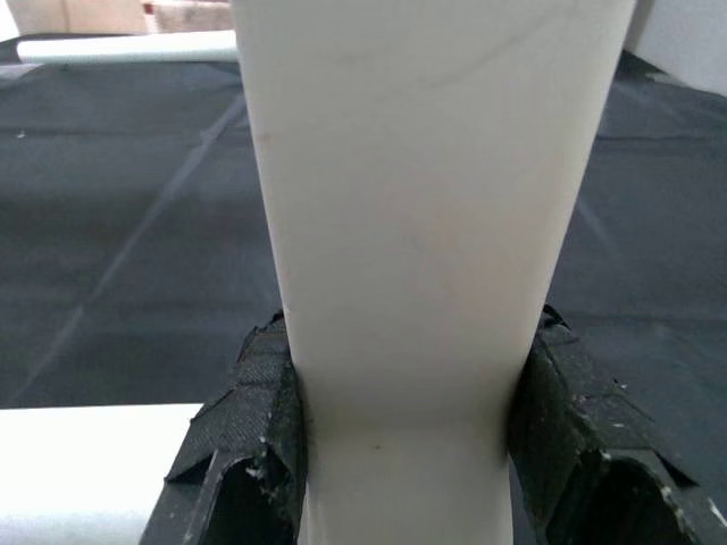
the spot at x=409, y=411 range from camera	74 mm
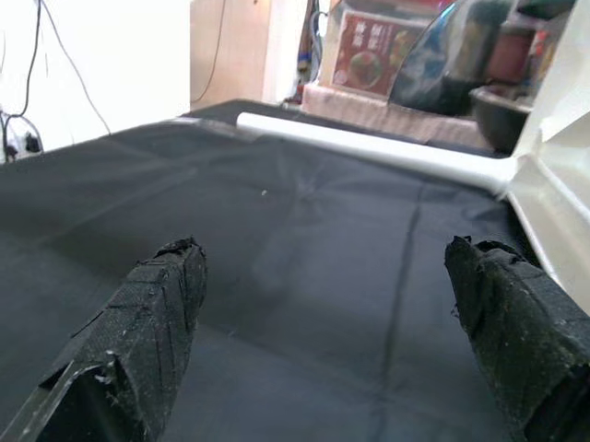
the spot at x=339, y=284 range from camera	265 mm
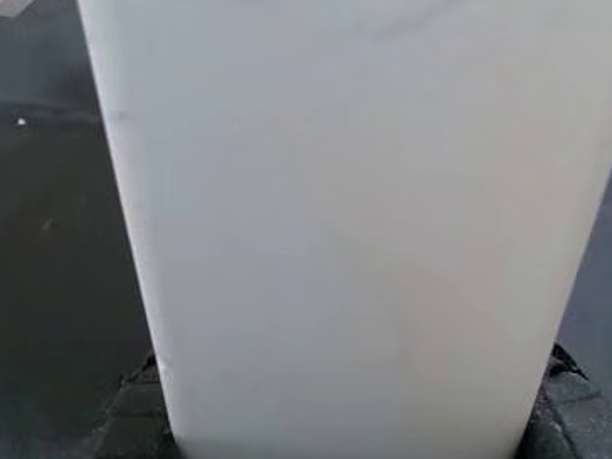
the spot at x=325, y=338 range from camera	61 mm
